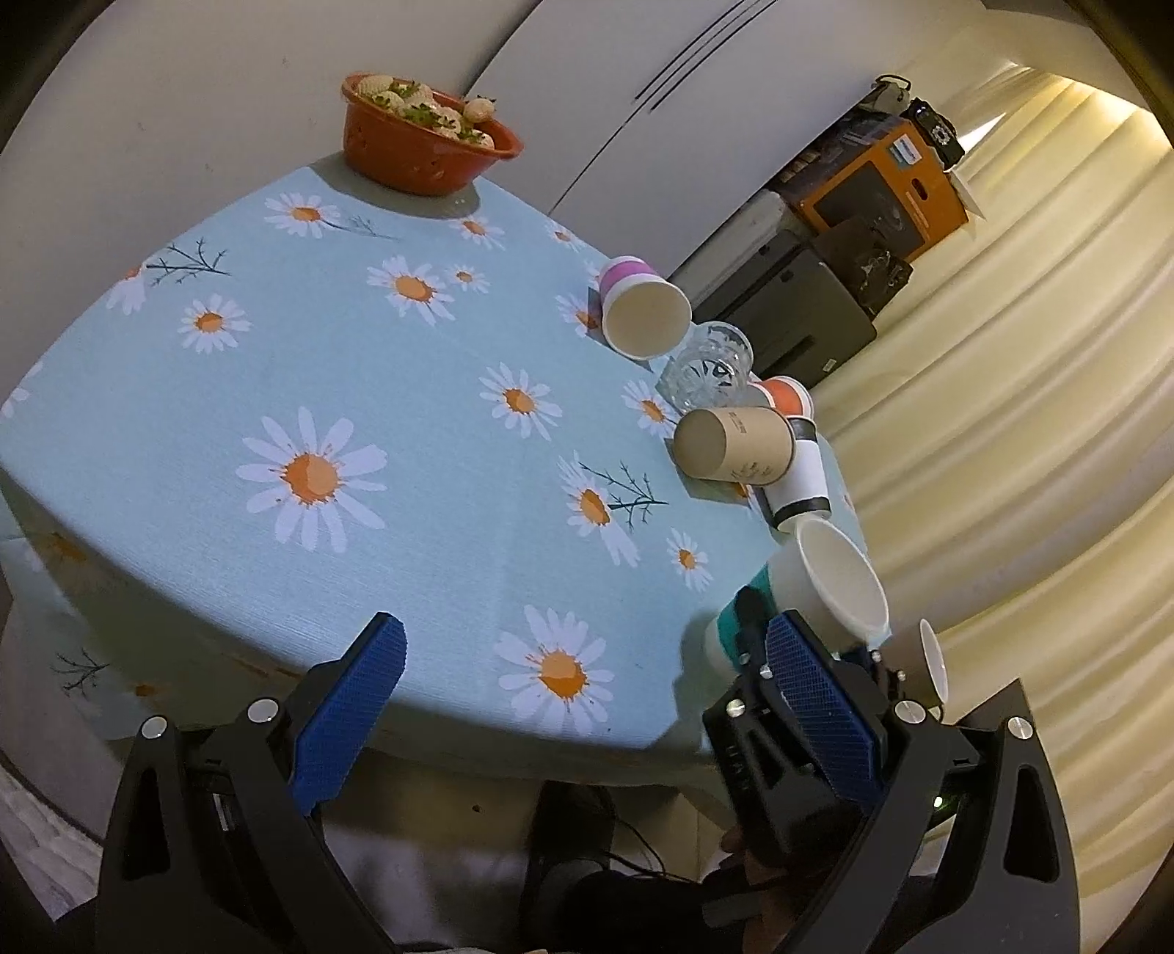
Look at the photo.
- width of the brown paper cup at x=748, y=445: 54 mm
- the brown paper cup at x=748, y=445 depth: 315 mm
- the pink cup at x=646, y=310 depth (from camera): 346 mm
